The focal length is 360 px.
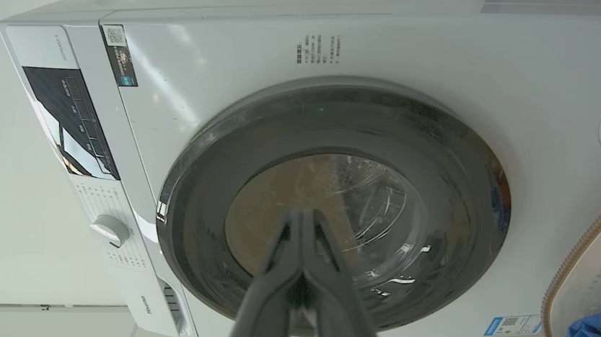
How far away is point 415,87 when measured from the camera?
41.4cm

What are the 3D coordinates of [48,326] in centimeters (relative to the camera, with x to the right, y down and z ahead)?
(-121.1, 75.6, 160.9)

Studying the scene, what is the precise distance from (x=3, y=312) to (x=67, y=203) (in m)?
0.992

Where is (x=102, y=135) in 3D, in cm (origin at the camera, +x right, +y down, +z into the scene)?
(-25.1, -4.2, 45.0)

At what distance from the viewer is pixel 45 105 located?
43.5cm

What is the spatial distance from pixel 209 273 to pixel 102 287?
1400 millimetres

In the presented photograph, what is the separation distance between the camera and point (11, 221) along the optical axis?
139.2cm

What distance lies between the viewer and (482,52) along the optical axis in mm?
394

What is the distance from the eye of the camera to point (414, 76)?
40.7cm

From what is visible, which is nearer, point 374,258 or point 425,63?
point 425,63

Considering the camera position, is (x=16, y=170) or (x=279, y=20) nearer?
(x=279, y=20)

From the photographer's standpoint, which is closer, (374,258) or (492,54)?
(492,54)

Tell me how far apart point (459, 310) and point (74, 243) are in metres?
1.497

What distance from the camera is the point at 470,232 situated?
1.607ft

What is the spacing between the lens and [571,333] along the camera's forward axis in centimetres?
47.9

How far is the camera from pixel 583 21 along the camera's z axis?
0.380 metres

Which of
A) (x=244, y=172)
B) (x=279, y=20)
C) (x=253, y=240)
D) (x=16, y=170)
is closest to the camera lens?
(x=279, y=20)

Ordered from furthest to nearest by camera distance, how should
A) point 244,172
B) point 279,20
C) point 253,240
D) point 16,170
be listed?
point 16,170, point 253,240, point 244,172, point 279,20

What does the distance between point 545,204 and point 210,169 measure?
1.555 feet

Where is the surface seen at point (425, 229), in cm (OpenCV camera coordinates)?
(18.3, 9.0, 52.1)

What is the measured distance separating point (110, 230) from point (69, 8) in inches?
11.93

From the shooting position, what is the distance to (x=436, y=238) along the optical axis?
51.7cm

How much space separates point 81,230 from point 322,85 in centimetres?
139.8
